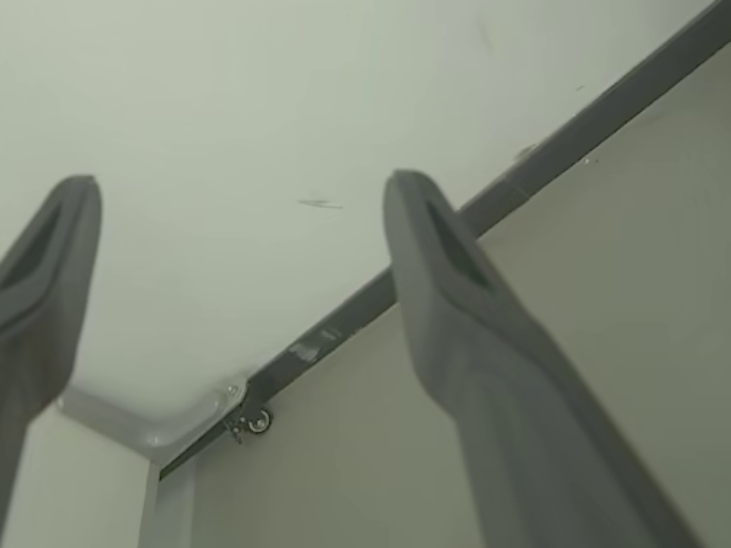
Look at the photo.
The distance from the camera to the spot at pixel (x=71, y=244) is 3.7 inches.
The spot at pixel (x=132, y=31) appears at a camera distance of 28.4 inches.
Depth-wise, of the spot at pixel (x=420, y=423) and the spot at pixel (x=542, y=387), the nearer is the spot at pixel (x=542, y=387).
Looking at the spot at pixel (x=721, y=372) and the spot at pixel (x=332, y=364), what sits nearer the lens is the spot at pixel (x=721, y=372).
